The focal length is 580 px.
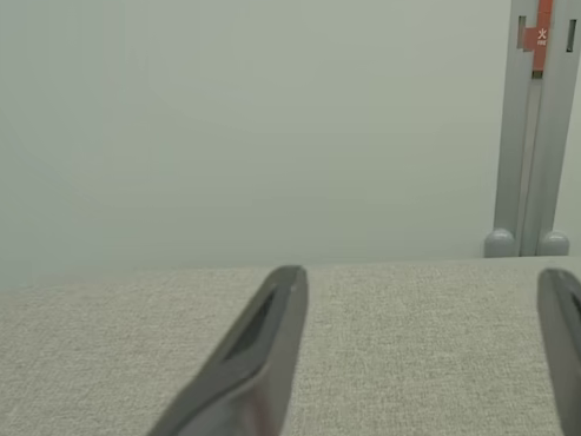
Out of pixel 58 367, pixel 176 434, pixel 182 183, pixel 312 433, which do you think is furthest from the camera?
pixel 182 183

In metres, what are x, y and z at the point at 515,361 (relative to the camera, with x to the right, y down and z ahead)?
(0.120, 0.076, 0.288)

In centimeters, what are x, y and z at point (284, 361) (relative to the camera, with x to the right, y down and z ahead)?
(-0.1, 2.2, 8.8)

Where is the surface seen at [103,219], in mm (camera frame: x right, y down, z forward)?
(-223, 3, 763)

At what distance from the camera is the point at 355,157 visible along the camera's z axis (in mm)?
693

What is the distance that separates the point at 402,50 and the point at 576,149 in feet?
0.786

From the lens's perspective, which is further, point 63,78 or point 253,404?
point 63,78

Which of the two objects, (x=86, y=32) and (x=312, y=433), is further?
(x=86, y=32)

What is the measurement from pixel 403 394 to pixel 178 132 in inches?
19.66

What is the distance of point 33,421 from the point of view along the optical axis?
0.304 m

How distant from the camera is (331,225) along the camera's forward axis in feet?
2.409

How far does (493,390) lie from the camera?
10.62 inches

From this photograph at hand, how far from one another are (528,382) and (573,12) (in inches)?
18.82

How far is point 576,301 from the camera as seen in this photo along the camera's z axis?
0.087 m

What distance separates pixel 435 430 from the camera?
9.95 inches

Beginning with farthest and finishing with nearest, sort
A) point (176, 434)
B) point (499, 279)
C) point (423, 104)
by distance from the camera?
point (423, 104), point (499, 279), point (176, 434)

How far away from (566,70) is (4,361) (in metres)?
0.592

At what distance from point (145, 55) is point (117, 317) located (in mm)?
374

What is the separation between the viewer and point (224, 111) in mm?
688

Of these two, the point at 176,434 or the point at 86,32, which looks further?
the point at 86,32

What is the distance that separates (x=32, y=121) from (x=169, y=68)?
170 mm

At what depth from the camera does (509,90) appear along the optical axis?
2.098 ft

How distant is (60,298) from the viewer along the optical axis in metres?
0.427
